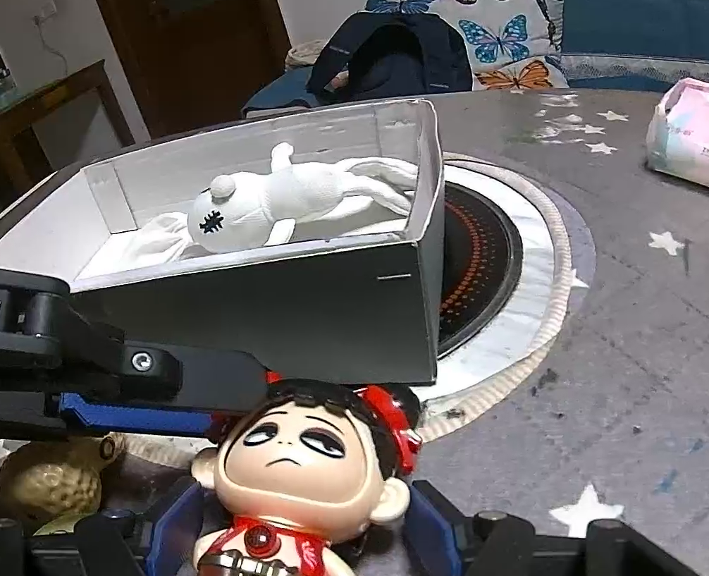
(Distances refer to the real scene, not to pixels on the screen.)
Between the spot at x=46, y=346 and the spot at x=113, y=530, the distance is 1.7 inches.
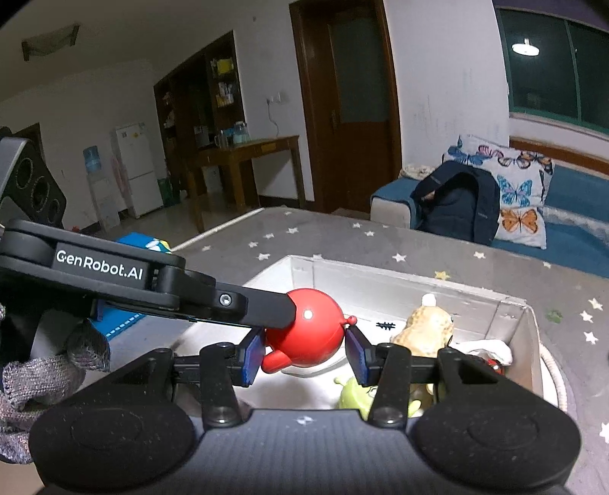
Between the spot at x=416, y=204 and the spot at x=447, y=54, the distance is 46.6 inches.
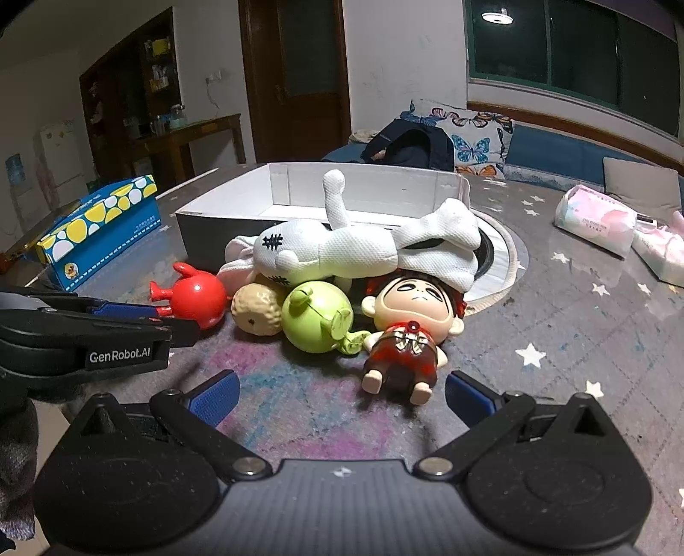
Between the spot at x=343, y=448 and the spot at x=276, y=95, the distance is 107.7 inches.
